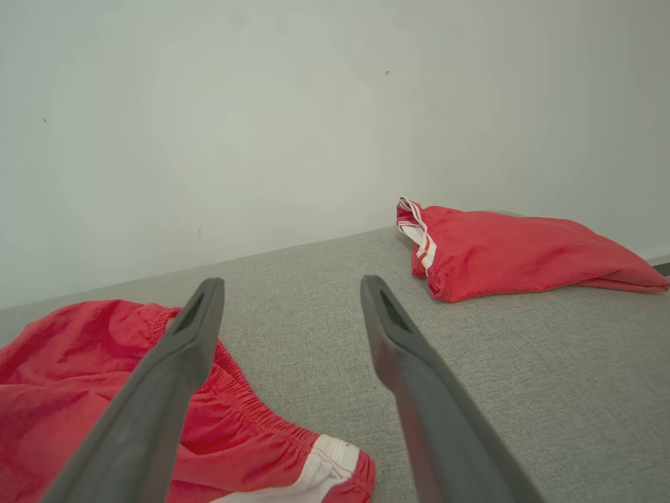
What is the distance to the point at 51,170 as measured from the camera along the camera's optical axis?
1.831ft

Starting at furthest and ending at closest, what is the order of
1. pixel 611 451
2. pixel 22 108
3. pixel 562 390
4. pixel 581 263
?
pixel 22 108 > pixel 581 263 > pixel 562 390 > pixel 611 451

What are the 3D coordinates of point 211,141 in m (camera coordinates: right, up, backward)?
(-0.215, 0.191, -0.587)

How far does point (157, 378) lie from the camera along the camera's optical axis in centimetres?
6.9

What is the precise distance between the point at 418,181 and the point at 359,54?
0.242 meters

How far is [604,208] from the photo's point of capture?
0.754 m

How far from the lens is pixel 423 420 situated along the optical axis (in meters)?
0.065

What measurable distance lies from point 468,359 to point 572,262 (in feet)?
0.513

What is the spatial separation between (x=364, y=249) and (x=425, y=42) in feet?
1.269

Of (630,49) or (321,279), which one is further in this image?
(630,49)

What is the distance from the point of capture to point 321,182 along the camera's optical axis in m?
0.643

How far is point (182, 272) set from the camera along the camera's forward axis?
451 millimetres

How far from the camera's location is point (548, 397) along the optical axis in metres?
0.220

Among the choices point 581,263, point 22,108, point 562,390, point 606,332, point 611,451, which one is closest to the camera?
point 611,451

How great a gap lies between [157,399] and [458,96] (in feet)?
2.249

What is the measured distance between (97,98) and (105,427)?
0.656m

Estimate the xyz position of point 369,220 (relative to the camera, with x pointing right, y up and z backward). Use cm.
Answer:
(6.7, 6.0, -68.4)

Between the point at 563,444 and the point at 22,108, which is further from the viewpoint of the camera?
the point at 22,108

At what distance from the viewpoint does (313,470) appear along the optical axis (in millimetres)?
169

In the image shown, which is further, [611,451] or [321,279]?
[321,279]

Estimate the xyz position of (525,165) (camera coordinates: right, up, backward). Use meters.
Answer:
(0.365, 0.163, -0.694)

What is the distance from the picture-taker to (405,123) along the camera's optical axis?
0.631 meters

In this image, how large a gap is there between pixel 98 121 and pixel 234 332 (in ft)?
1.597
